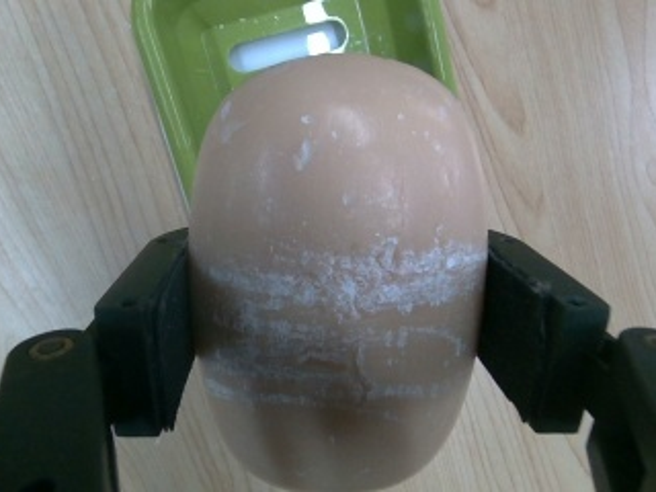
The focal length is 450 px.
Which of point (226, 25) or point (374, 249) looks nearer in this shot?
point (374, 249)

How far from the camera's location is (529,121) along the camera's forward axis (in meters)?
0.18

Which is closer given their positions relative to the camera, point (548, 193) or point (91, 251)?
point (91, 251)

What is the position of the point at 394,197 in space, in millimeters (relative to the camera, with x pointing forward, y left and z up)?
(66, -10, 7)

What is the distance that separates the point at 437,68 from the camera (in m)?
0.14

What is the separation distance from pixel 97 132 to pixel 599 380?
0.17m

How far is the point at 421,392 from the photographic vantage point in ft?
0.26

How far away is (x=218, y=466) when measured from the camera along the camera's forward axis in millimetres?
193

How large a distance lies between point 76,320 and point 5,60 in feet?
0.33

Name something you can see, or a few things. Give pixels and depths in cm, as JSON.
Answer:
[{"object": "green soap dish", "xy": [181, 62], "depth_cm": 13.4}]

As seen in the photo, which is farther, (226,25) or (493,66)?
(493,66)

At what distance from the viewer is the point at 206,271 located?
7.5 cm

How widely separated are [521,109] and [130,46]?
0.15m

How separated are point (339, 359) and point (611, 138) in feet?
0.58

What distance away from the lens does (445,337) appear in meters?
0.08

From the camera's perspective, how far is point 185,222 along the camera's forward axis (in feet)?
0.56

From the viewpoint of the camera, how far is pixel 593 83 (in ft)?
0.61

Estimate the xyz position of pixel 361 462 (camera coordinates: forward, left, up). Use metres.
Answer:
(0.081, -0.006, -0.039)
